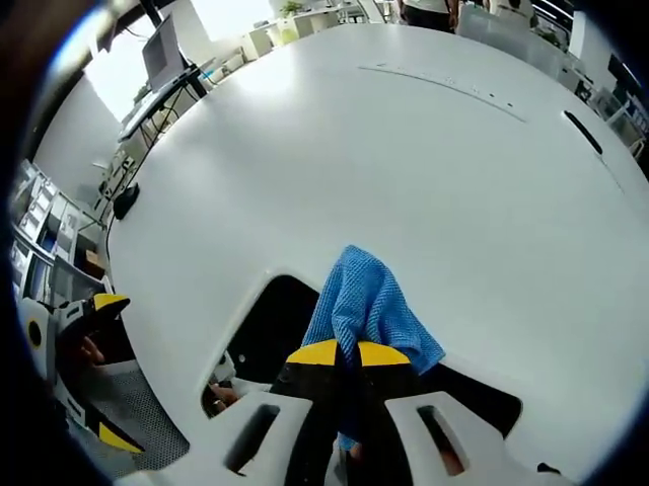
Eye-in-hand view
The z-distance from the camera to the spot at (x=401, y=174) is 180 mm.
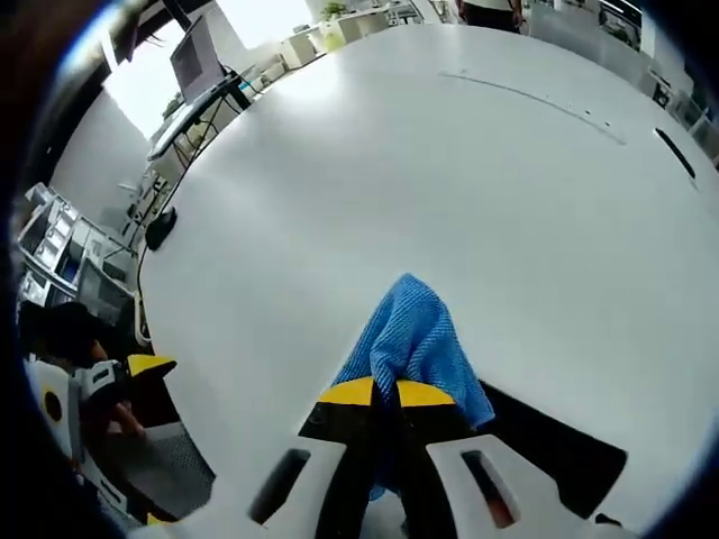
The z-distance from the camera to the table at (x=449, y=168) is 187 mm.
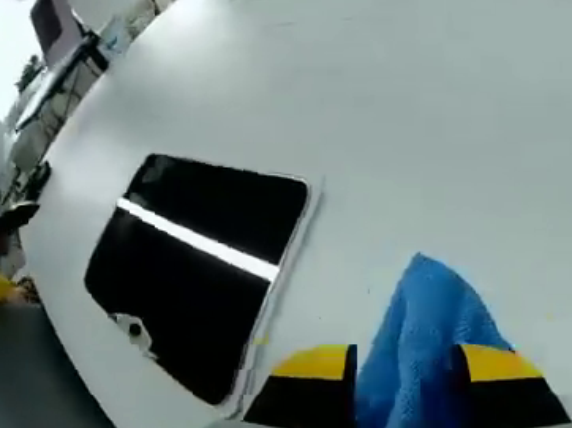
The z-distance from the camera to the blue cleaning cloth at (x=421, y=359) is 94 mm.
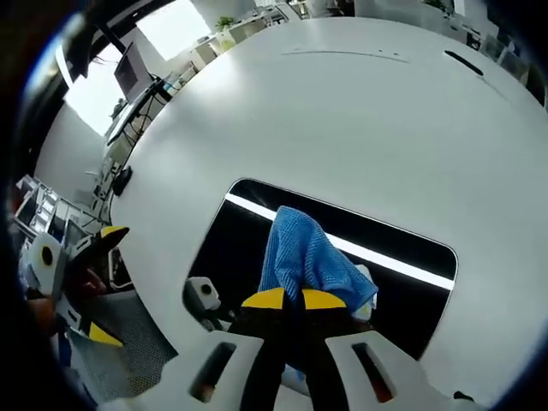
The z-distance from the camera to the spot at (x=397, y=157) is 151 mm.
